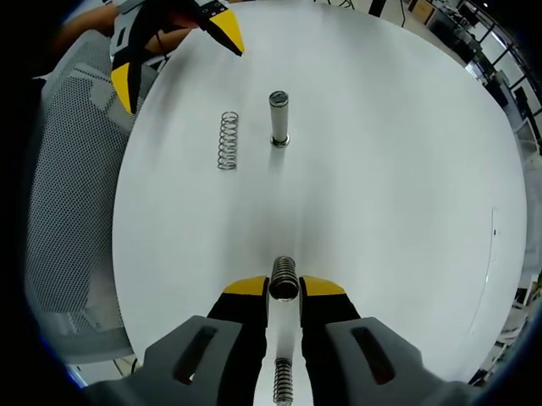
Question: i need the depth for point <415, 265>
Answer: 12.8cm

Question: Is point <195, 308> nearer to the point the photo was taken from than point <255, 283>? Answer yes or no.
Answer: no

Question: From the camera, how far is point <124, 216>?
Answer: 14.5cm

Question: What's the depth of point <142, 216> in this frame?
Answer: 14.3cm

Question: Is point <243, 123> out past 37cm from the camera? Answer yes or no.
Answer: no

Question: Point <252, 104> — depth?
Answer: 15.6cm

